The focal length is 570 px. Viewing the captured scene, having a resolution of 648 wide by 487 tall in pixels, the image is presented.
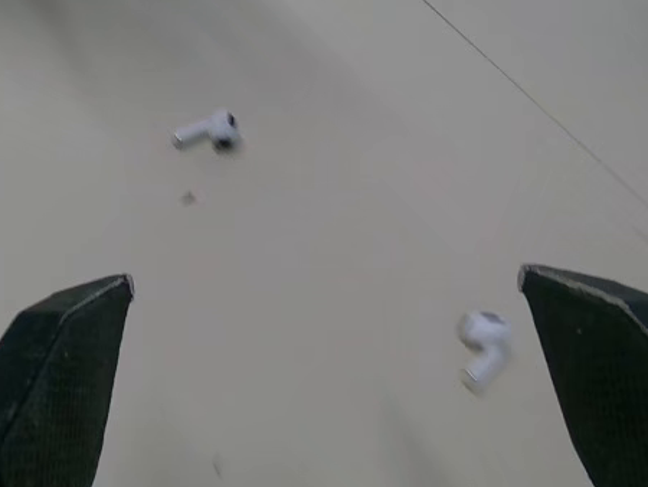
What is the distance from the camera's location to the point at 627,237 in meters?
0.294

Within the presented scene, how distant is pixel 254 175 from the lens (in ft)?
0.821

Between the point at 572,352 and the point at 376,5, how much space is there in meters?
0.324

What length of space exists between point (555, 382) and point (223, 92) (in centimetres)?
22.5

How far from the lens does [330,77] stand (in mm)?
306

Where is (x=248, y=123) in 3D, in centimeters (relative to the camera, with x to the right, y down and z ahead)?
(-3.7, -5.8, 26.8)

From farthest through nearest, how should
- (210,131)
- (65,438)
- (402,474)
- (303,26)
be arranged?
(303,26) → (210,131) → (402,474) → (65,438)

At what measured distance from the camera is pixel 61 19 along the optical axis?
28.3 cm

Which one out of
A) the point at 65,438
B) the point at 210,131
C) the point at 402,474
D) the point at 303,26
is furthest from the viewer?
the point at 303,26

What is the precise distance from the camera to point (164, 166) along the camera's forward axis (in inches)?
9.46

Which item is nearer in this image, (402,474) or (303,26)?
(402,474)

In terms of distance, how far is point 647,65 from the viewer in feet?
1.331

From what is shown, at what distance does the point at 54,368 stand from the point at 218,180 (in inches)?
7.15

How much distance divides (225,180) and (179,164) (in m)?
0.022

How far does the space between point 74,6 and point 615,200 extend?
12.20 inches

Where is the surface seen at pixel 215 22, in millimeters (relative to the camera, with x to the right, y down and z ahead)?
(-62, -125, 311)

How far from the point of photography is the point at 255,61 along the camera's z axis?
0.299 m

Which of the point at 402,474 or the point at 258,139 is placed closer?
the point at 402,474

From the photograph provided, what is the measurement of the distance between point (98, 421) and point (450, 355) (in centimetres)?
15.7

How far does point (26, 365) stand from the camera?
65mm

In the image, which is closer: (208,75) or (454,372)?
(454,372)

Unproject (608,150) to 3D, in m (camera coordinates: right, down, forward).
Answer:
(0.165, -0.054, 0.335)

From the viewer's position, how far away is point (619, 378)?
0.252 feet
